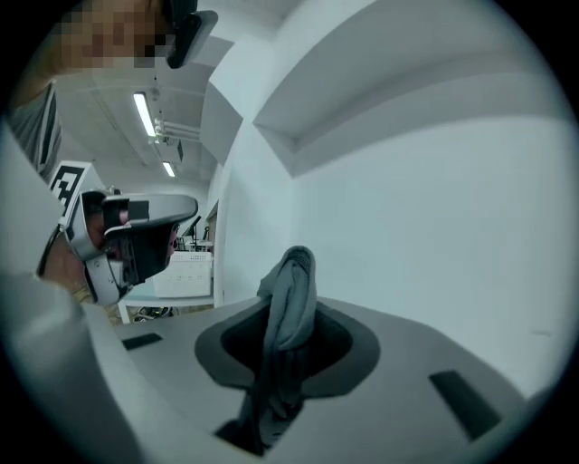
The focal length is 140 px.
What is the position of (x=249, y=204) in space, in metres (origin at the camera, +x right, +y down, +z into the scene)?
(-0.109, -0.070, 0.357)

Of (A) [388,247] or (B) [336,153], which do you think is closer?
(A) [388,247]

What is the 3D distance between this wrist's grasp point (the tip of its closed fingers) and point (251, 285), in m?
0.284

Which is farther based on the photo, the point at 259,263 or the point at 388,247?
the point at 259,263

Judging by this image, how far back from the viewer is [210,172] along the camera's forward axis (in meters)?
3.863

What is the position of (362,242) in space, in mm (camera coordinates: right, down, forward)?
(134, 22, 234)

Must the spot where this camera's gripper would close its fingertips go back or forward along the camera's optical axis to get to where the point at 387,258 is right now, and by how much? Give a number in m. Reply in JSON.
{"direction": "forward", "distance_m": 0.087}

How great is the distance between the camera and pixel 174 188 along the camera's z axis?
4.010 meters

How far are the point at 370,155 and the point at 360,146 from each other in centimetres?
3.4

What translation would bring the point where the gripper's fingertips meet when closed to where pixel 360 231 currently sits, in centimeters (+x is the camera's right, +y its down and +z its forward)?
(13.9, -5.1, 13.1)

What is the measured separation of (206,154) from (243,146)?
364.6 cm

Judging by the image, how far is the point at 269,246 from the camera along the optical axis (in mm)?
388

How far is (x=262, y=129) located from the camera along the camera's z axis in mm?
369

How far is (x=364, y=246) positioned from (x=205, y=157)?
414.8 cm

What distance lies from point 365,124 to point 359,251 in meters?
0.262

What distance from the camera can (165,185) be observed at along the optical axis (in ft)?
12.513

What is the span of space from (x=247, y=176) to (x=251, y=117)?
203 millimetres

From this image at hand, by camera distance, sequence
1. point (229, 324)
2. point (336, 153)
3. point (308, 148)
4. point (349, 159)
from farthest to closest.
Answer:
point (308, 148), point (336, 153), point (349, 159), point (229, 324)

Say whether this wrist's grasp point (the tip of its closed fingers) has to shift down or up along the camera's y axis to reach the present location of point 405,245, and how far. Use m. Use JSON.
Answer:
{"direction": "up", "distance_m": 0.031}

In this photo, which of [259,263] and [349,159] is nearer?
[349,159]

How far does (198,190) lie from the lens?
14.775 ft

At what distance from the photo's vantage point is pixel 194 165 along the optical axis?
340.0cm

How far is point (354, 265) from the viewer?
244 mm

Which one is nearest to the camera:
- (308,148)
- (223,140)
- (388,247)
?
(388,247)

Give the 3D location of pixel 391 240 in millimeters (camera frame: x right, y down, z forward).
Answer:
(164, 16, 191)

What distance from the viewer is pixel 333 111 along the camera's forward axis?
0.288 m

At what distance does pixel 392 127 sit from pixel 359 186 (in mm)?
130
